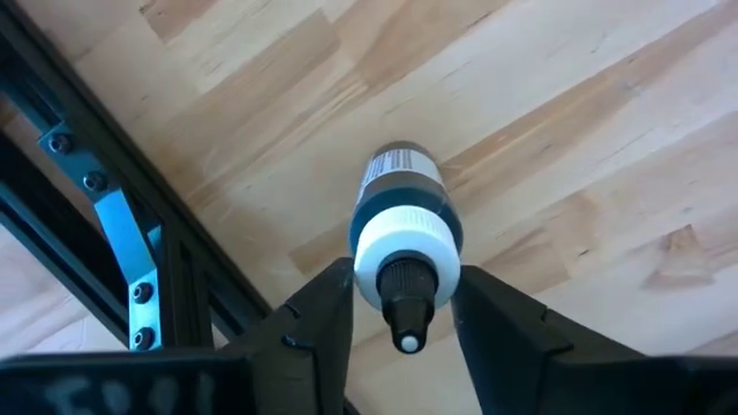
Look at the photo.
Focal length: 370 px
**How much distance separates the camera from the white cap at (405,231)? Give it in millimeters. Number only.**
86

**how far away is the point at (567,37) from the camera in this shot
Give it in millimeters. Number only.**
140

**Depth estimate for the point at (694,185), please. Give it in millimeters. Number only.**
155

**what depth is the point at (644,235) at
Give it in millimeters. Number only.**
164

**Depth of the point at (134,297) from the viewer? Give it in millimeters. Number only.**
146

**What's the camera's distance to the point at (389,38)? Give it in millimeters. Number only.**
144

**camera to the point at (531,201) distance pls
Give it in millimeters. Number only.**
162

